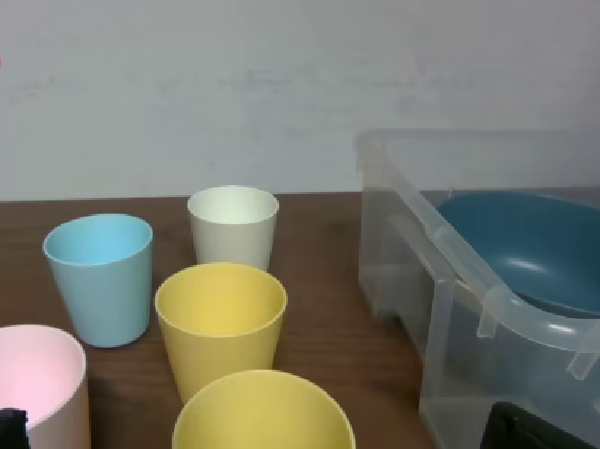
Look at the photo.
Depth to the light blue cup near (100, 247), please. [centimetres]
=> Roughly 36.5 centimetres.
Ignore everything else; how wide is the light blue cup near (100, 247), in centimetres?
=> Roughly 6.6 centimetres.
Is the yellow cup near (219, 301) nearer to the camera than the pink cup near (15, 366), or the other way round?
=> The pink cup.
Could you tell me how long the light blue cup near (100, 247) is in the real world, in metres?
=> Roughly 0.099 metres.
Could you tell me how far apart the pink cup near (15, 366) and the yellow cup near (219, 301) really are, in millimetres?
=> Roughly 128 millimetres.
